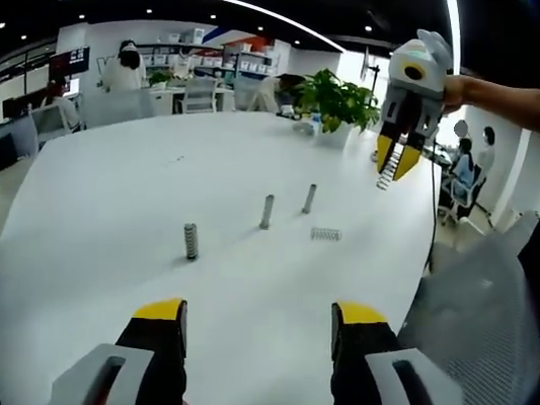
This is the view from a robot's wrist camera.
How far back from the lens is pixel x=236, y=52? Use cm. Say it as you would aloud.
Answer:
three hundred forty-nine centimetres
How far back from the lens is pixel x=196, y=101? Use cm. Say it as you would aloud.
Answer:
two hundred seventy-five centimetres
How far back from the lens is pixel x=152, y=101? Use cm. Say it as you would aloud.
Answer:
one hundred five centimetres
How far back from the lens is pixel x=275, y=190? Use cm. Say it as you would aloud.
Answer:
forty-six centimetres
How far back from the lens is pixel x=157, y=230? Use cm. Say it as you would aloud.
Answer:
twenty-nine centimetres
How far back from the lens is pixel x=130, y=77? Use cm. Say it as you would aloud.
Answer:
one hundred sixty-seven centimetres
